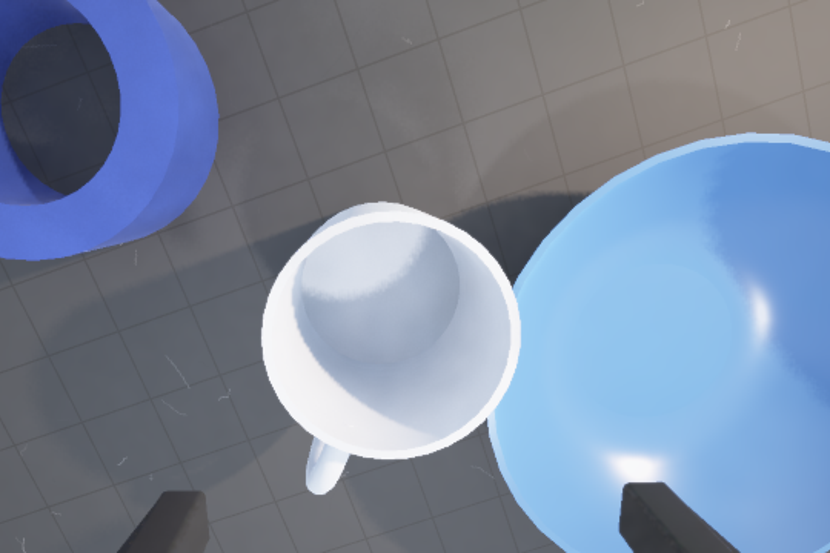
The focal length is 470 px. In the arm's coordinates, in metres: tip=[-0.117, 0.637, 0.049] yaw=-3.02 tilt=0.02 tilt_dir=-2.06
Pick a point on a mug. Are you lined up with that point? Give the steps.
Mug: pixel (388, 337)
Going straight down, the gripper lands at: (386, 344)
Gap right in the image ≈ 0.001 m
Gap up in the image ≈ 0.004 m
Image right, in the arm's axes = (cos(yaw), sin(yaw)) = (cos(-3.02), sin(-3.02)) = (-0.993, -0.121)
Image up, in the arm's axes = (-sin(yaw), cos(yaw)) = (0.121, -0.993)
Move = gap right × image right + gap up × image up = 0.001 × (-0.993, -0.121) + 0.004 × (0.121, -0.993) = (-0.001, -0.004) m
New position = tip + move = (-0.117, 0.637) + (-0.001, -0.004) = (-0.118, 0.633) m
Length of the move = √((-0.001)² + (-0.004)²) = 0.004 m
Lined up (within 0.02 m)? 0.004 < 0.02, so yes
